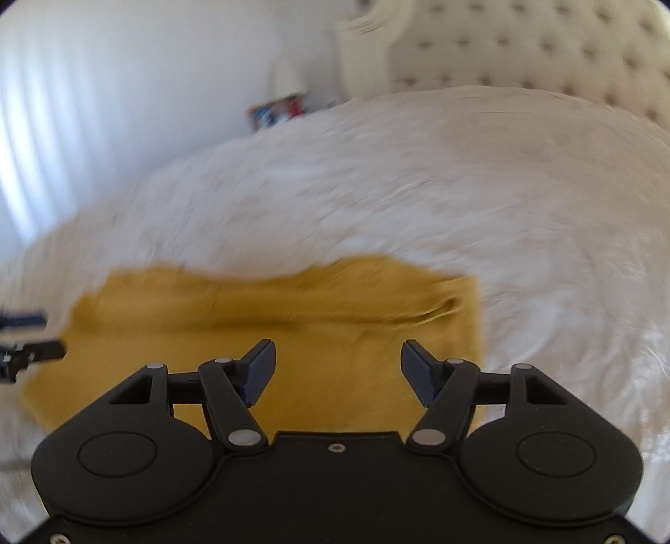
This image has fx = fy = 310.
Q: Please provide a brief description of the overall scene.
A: The photo shows a bedroom in which a mustard-yellow piece of fabric lies on a bed with a pale, shiny cover. A black robotic gripper occupies the foreground, and part of another dark device is visible at the left edge. Light-coloured curtains and a small lamp appear in the blurred background.
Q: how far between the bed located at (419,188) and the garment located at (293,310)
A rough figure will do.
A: about 0.28 m
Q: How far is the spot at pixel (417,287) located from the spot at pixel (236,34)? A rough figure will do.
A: about 1.76 m
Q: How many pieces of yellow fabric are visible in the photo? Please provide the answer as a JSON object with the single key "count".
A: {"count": 1}
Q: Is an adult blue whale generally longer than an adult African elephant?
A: Yes, an adult blue whale is generally much longer than an adult African elephant.
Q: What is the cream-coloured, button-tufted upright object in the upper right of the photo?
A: It is a padded headboard.
